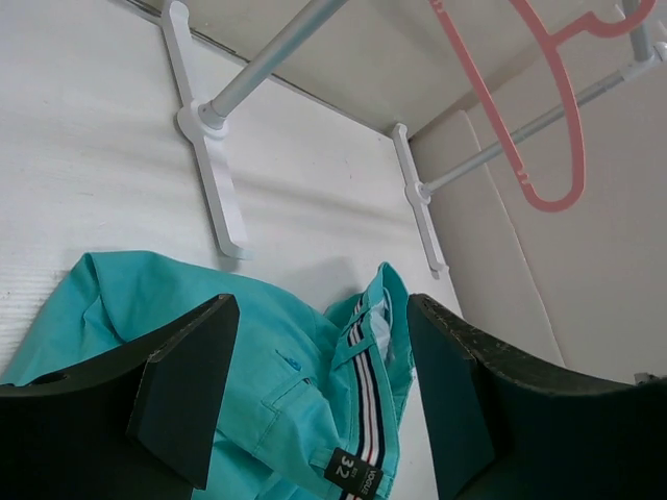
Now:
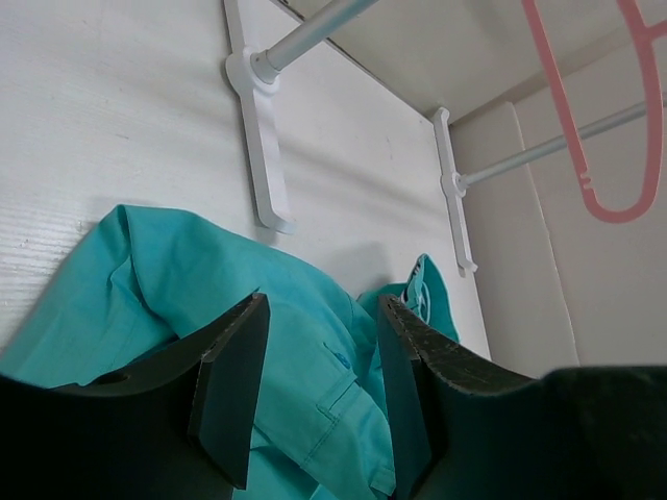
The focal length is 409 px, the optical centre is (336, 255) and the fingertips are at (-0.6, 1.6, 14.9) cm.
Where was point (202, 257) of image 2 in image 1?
[162, 288]
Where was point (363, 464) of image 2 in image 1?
[303, 446]
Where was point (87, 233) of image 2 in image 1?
[60, 281]
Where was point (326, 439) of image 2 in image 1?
[271, 428]
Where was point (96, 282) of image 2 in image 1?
[70, 321]
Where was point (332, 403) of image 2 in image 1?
[277, 398]
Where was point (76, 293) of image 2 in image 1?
[53, 331]
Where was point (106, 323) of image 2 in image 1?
[81, 352]
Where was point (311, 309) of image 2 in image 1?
[269, 323]
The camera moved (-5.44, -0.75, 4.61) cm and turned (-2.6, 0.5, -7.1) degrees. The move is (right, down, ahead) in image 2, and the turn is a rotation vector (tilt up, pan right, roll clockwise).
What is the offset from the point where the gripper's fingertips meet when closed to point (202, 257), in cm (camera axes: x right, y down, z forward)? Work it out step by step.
Match in image 1: (162, 288)
Lens distortion: small
Without the rotation = (162, 288) rotated by (2.6, -0.5, 7.1) degrees = (156, 248)
Parallax in x = 156 - 202 = -46 px
Pixels from centre = 156 - 336 = -180 px
Depth = (focal length * move right - pixels from centre * move ahead) / parallax = (409 * (-5.44) - (-180) * 4.61) / (-46) = (-2224.96 - (-829.8)) / (-46) = -1395.16 / (-46) = 30.3 cm
Right of the camera = (x - centre x) * depth / focal length = (202 - 336) * 30.3 / 409 = -9.9 cm
Down from the camera = (y - centre y) * depth / focal length = (257 - 255) * 30.3 / 409 = 0.1 cm
Offset = (right, down, depth) - fingertips = (-9.9, 0.1, 30.3) - (-0.6, 1.6, 14.9) = (-9.3, -1.5, 15.4) cm
If I closed now, would that point be between the fingertips? no
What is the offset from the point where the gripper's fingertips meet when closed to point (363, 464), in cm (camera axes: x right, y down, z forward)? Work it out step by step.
Match in image 1: (303, 446)
Lens distortion: small
Without the rotation = (303, 446) rotated by (2.6, -0.5, 7.1) degrees = (278, 418)
Parallax in x = 278 - 363 = -85 px
Pixels from centre = 278 - 336 = -58 px
Depth = (focal length * move right - pixels from centre * move ahead) / parallax = (409 * (-5.44) - (-58) * 4.61) / (-85) = (-2224.96 - (-267.38)) / (-85) = -1957.58 / (-85) = 23.0 cm
Right of the camera = (x - centre x) * depth / focal length = (363 - 336) * 23.0 / 409 = 1.5 cm
Down from the camera = (y - centre y) * depth / focal length = (464 - 255) * 23.0 / 409 = 11.8 cm
Offset = (right, down, depth) - fingertips = (1.5, 11.8, 23.0) - (-0.6, 1.6, 14.9) = (2.1, 10.2, 8.1) cm
If I closed now, would that point be between the fingertips? no
